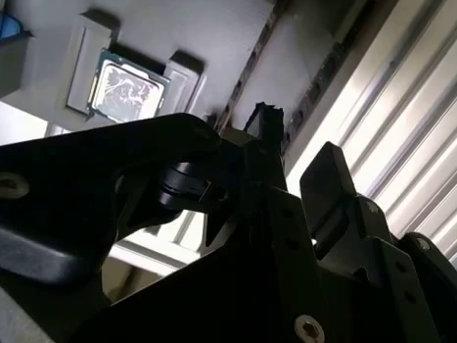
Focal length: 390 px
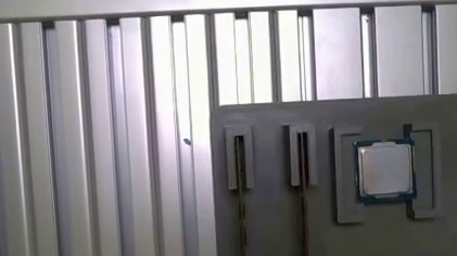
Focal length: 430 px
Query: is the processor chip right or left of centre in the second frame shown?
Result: right
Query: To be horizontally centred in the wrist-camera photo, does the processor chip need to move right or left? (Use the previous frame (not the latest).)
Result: right
